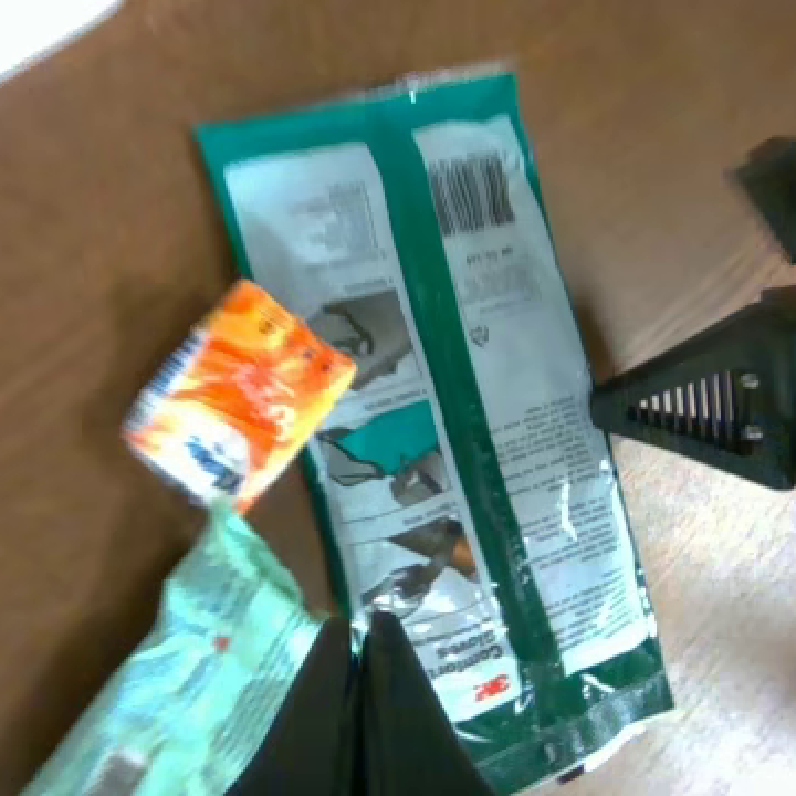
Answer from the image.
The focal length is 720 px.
the packet seen at [244, 390] real width = 7.2 centimeters
